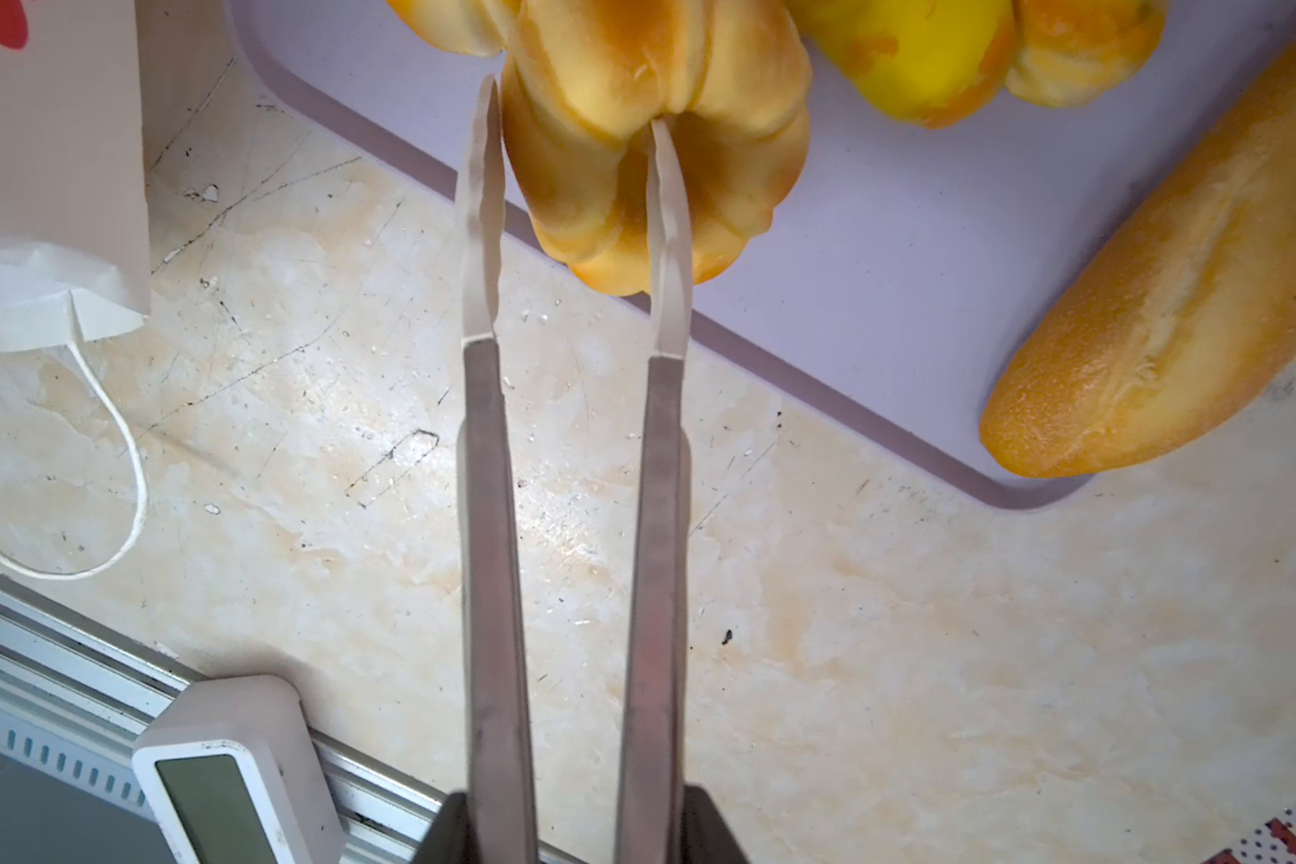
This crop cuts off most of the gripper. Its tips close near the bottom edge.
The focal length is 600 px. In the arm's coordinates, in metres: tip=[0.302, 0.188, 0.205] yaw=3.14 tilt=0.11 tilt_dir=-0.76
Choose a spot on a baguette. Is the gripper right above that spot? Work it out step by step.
Baguette: pixel (1268, 238)
Going straight down, the gripper lands at: (595, 434)
Error right in the picture ≈ 0.201 m
Error up in the picture ≈ 0.079 m
Picture right, in the arm's axes = (cos(yaw), sin(yaw)) = (cos(3.14), sin(3.14)) = (-1.000, 0.002)
Picture up, in the arm's axes = (-sin(yaw), cos(yaw)) = (-0.002, -1.000)
Move = error right × picture right + error up × picture up = 0.201 × (-1.000, 0.002) + 0.079 × (-0.002, -1.000) = (-0.201, -0.079) m
New position = tip + move = (0.302, 0.188) + (-0.201, -0.079) = (0.101, 0.109) m
Length of the move = √((-0.201)² + (-0.079)²) = 0.216 m
Lined up (within 0.02 m)? 0.216 ≥ 0.02, so no
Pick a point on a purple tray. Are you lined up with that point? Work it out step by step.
Purple tray: pixel (934, 235)
Going straight down, the gripper lands at: (595, 434)
Error right in the picture ≈ 0.127 m
Error up in the picture ≈ 0.079 m
Picture right, in the arm's axes = (cos(yaw), sin(yaw)) = (cos(3.14), sin(3.14)) = (-1.000, 0.002)
Picture up, in the arm's axes = (-sin(yaw), cos(yaw)) = (-0.002, -1.000)
Move = error right × picture right + error up × picture up = 0.127 × (-1.000, 0.002) + 0.079 × (-0.002, -1.000) = (-0.127, -0.079) m
New position = tip + move = (0.302, 0.188) + (-0.127, -0.079) = (0.175, 0.109) m
Length of the move = √((-0.127)² + (-0.079)²) = 0.150 m
Lined up (within 0.02 m)? 0.150 ≥ 0.02, so no
